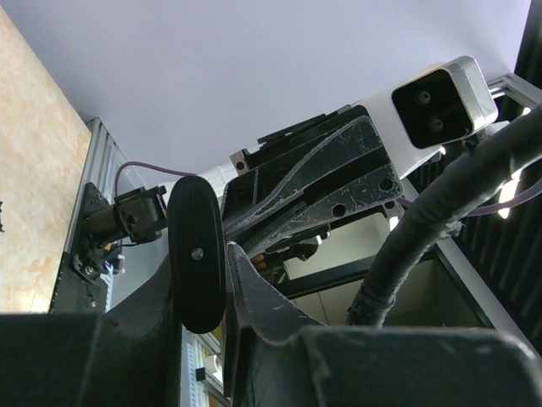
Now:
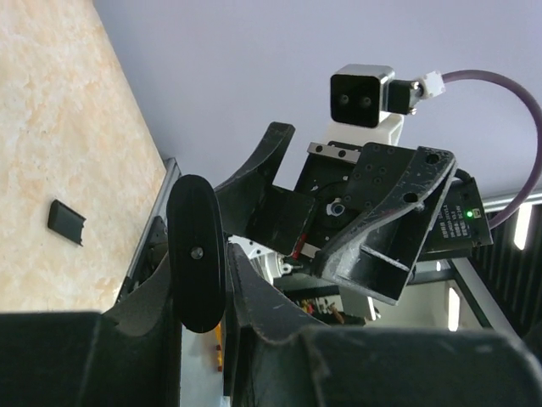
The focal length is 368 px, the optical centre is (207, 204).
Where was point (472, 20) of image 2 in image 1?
out of view
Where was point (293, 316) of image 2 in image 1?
on the gripper
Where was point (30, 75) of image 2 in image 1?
out of view
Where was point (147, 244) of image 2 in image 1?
[81, 214]
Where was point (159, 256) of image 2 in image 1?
[98, 223]
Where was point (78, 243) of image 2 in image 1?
out of view
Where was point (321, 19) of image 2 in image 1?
out of view
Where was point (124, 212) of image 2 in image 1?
[48, 186]
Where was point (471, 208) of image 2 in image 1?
moved
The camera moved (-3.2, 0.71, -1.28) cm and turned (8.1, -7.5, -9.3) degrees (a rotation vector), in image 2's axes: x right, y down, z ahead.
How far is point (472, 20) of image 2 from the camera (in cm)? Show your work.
Same point in image 1: out of view, so can't triangulate
Depth ≈ 65.4 cm
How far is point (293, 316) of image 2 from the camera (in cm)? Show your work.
Same point in image 1: it moves with the camera, so can't triangulate
Depth ≈ 7.6 cm
